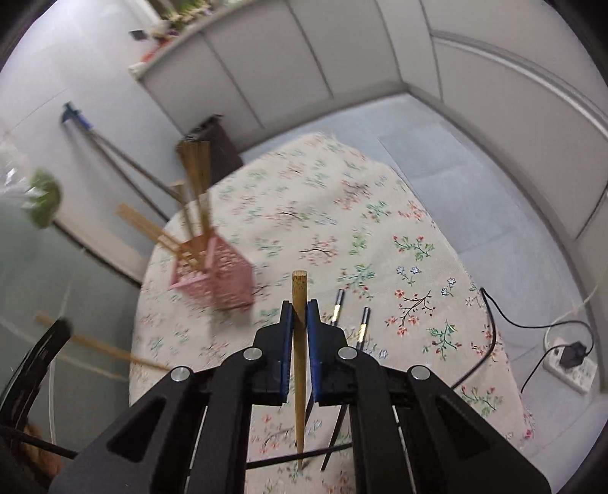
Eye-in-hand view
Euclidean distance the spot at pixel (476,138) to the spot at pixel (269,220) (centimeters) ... 81.0
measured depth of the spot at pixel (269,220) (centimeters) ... 39.1
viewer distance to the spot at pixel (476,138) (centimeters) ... 59.6
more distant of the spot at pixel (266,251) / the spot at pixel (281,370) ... spot at pixel (266,251)
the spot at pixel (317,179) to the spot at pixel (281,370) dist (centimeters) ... 37.2
